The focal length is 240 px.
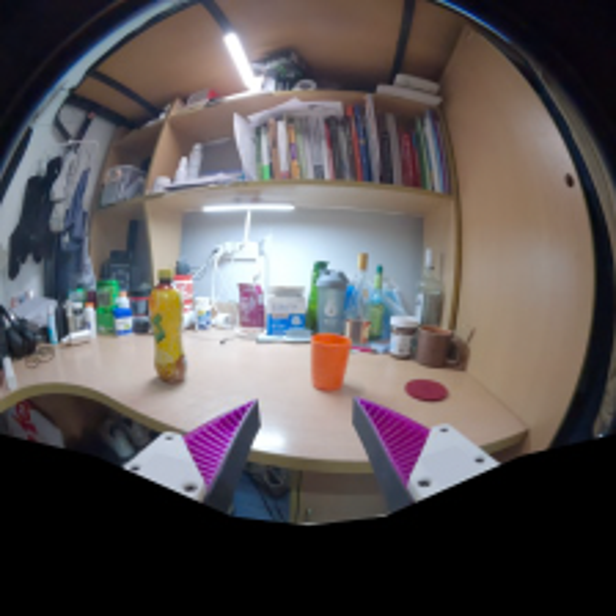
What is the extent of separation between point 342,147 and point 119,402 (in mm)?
825

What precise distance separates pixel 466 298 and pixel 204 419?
64.5 centimetres

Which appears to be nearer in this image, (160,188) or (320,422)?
(320,422)

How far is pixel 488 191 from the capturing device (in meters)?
0.393

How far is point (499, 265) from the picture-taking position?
391 mm

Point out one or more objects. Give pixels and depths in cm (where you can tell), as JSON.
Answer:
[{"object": "wooden shelf", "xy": [290, 193], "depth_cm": 66.4}, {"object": "yellow bottle", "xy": [169, 334], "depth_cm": 36.4}, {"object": "blue cap", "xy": [331, 298], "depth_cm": 69.1}, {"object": "small brown mug", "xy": [441, 347], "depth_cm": 52.6}, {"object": "orange cup", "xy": [331, 361], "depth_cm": 41.5}, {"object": "strip light", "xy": [240, 59]}]

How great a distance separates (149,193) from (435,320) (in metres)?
1.014

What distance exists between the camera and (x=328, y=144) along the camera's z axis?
599mm

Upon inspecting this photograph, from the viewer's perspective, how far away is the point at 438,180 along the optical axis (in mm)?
547

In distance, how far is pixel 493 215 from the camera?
1.280 feet

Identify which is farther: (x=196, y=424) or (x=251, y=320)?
(x=251, y=320)

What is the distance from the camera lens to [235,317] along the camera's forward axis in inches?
34.45

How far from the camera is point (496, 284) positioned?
1.327 feet

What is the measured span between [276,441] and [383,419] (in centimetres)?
21.3

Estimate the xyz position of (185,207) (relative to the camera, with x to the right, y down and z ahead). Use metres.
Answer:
(-0.470, -0.375, 0.767)

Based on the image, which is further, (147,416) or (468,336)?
(468,336)

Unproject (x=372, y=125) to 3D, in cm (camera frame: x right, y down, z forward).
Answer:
(18.2, -52.3, 52.4)

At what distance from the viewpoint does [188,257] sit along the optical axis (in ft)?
3.266
